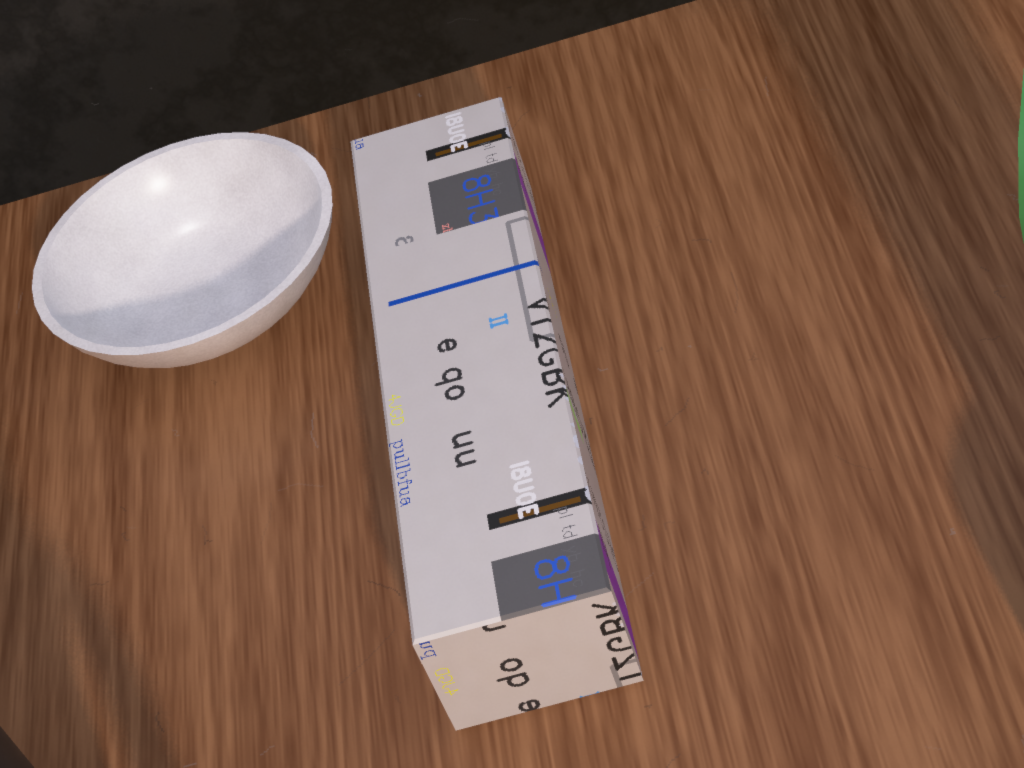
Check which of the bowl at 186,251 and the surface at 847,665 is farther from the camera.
Comparing the bowl at 186,251 with the surface at 847,665, the object at greater depth is the bowl at 186,251.
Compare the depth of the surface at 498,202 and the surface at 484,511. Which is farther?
Of the pair the surface at 498,202 and the surface at 484,511, the one farther out is the surface at 498,202.
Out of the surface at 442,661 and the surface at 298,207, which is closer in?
In the depth comparison of the surface at 442,661 and the surface at 298,207, the closer one is the surface at 442,661.
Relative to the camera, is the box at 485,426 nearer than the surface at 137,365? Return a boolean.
True
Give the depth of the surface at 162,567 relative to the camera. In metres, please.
The distance between the lens and the surface at 162,567 is 0.492 metres.
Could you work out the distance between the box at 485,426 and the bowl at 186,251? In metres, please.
The actual distance between the box at 485,426 and the bowl at 186,251 is close to 0.164 metres.
